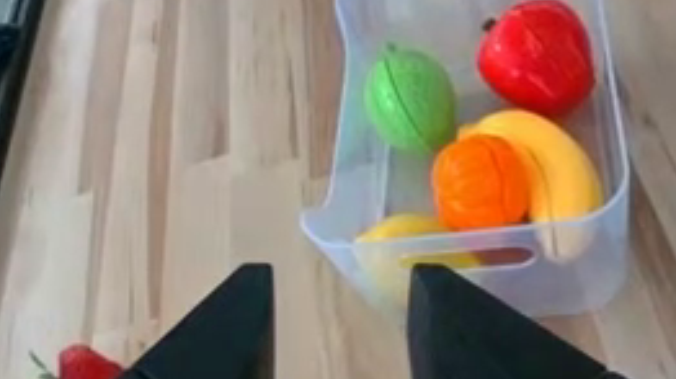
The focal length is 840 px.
the spot at pixel x=285, y=76 camera depth (centimeters): 57
spatial distance the spot at pixel x=99, y=171 to the spot at pixel x=460, y=367 (centimeters): 52
the spot at pixel x=282, y=323 depth value (centimeters): 44
